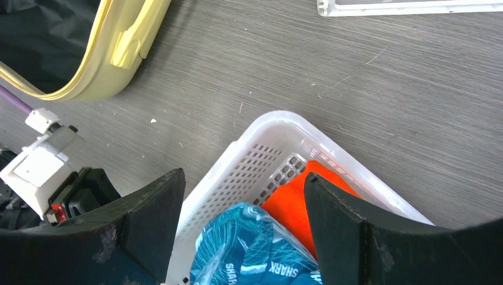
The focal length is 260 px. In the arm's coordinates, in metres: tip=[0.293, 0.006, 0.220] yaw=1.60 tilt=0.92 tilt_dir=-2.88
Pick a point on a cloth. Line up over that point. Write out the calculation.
Cloth: at (283, 205)
Where the gripper would land: (288, 161)
Gap right in the image ≈ 0.007 m
Gap up in the image ≈ -0.040 m
Image right, in the arm's axes = (cos(yaw), sin(yaw)) = (cos(1.60), sin(1.60)) = (-0.029, 1.000)
Image up, in the arm's axes = (-sin(yaw), cos(yaw)) = (-1.000, -0.029)
Move = gap right · image right + gap up · image up = 0.007 · (-0.029, 1.000) + (-0.040) · (-1.000, -0.029) = (0.040, 0.008) m
Goal = tip + move = (0.293, 0.006) + (0.040, 0.008) = (0.333, 0.014) m
Length of the move = √(0.040² + 0.008²) = 0.041 m
Lined up before the move (within 0.02 m)? 0.041 ≥ 0.02, so no
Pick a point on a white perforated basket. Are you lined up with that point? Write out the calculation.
White perforated basket: at (282, 142)
Where the gripper would land: (288, 161)
Gap right in the image ≈ 0.000 m
Gap up in the image ≈ 0.023 m
Image right, in the arm's axes = (cos(yaw), sin(yaw)) = (cos(1.60), sin(1.60)) = (-0.029, 1.000)
Image up, in the arm's axes = (-sin(yaw), cos(yaw)) = (-1.000, -0.029)
Move = gap right · image right + gap up · image up = 0.000 · (-0.029, 1.000) + 0.023 · (-1.000, -0.029) = (-0.023, -0.001) m
Goal = tip + move = (0.293, 0.006) + (-0.023, -0.001) = (0.270, 0.005) m
Length of the move = √((-0.023)² + (-0.001)²) = 0.023 m
Lined up (within 0.02 m)? 0.023 ≥ 0.02, so no
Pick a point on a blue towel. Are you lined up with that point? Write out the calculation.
Blue towel: at (250, 253)
Where the gripper would land: (288, 161)
Gap right in the image ≈ -0.019 m
Gap up in the image ≈ -0.080 m
Image right, in the arm's axes = (cos(yaw), sin(yaw)) = (cos(1.60), sin(1.60)) = (-0.029, 1.000)
Image up, in the arm's axes = (-sin(yaw), cos(yaw)) = (-1.000, -0.029)
Move = gap right · image right + gap up · image up = -0.019 · (-0.029, 1.000) + (-0.080) · (-1.000, -0.029) = (0.081, -0.017) m
Goal = tip + move = (0.293, 0.006) + (0.081, -0.017) = (0.374, -0.011) m
Length of the move = √(0.081² + (-0.017)²) = 0.083 m
Lined up (within 0.02 m)? 0.083 ≥ 0.02, so no
